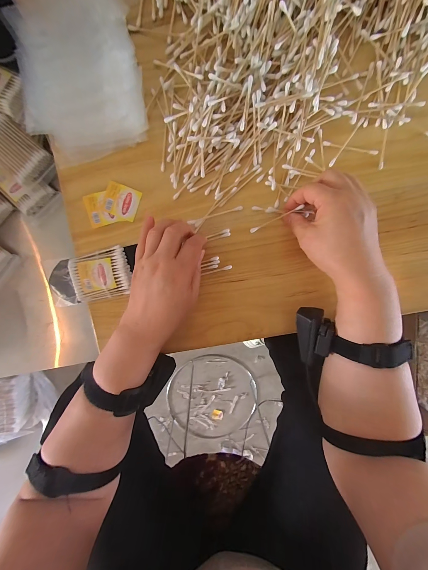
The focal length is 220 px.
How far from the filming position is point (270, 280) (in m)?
0.309

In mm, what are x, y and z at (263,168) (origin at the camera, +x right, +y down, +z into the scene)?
(64, -149, 287)

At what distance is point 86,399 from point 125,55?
38.0cm

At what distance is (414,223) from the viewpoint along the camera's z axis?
30.1cm

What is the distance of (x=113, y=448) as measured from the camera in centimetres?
25.7

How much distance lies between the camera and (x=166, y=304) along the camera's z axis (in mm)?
241

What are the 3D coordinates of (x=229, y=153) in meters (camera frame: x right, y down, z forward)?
(0.019, -0.162, 0.275)

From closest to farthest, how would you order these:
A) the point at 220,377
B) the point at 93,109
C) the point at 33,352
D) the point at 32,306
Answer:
the point at 93,109 → the point at 32,306 → the point at 33,352 → the point at 220,377

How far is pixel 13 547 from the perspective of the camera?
19.3cm

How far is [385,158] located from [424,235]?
116 millimetres

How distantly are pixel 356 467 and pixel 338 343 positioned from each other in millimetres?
132

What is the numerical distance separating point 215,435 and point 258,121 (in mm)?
996

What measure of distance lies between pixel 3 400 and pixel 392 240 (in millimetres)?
1113

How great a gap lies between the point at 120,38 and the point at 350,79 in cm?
27.1

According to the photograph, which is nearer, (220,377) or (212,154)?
(212,154)

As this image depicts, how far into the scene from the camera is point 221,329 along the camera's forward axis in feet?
1.034

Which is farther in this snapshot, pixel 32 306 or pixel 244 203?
pixel 32 306

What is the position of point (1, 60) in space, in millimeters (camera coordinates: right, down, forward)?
(-281, -297, 296)

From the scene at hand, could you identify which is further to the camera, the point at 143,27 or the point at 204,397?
the point at 204,397

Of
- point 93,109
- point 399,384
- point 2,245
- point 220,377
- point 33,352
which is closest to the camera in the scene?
point 399,384

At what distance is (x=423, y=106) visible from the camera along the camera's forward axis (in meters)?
0.277

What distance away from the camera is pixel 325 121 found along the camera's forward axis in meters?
0.278

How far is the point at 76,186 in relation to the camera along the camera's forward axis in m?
0.283
